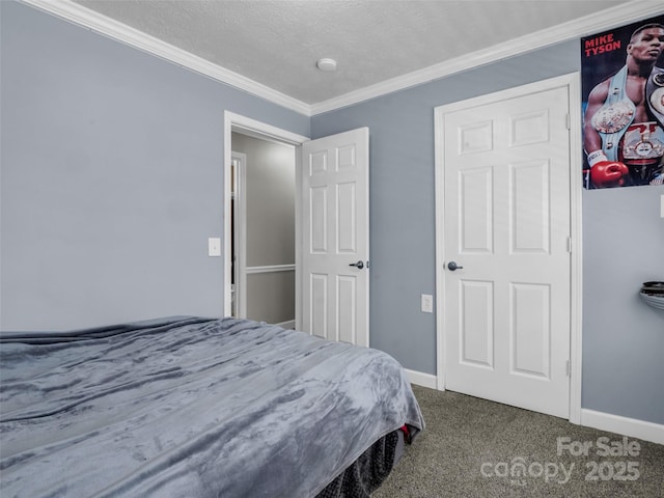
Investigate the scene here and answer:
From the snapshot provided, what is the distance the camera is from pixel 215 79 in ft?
8.93

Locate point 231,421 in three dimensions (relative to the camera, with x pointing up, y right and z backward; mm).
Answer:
(-456, -265, -943)

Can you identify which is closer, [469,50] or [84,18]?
[84,18]

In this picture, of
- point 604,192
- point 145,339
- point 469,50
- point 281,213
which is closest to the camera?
point 145,339

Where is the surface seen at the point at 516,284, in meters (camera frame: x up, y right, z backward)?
(-0.24, 1.25, -2.43)

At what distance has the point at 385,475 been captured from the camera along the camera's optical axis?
1.53m

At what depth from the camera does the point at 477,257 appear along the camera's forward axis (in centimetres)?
258

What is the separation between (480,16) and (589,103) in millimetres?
836

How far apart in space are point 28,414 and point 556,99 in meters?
2.97

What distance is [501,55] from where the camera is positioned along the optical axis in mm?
2455

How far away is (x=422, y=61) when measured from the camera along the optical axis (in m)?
2.65

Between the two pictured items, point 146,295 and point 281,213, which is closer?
point 146,295

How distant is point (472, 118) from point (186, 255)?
90.0 inches

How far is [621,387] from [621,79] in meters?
1.78

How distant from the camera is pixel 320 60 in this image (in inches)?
103

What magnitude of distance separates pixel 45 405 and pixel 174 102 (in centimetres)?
205

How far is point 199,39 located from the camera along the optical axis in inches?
92.7

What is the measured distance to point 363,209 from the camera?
3014 millimetres

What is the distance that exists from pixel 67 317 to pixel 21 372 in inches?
26.5

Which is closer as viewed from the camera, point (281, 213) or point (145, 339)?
point (145, 339)

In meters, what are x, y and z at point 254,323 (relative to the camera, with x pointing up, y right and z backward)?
(-0.42, -0.44, -2.03)

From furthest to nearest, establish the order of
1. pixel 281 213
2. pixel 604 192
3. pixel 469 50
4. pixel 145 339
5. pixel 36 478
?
pixel 281 213
pixel 469 50
pixel 604 192
pixel 145 339
pixel 36 478

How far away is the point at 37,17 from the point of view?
1.91 meters
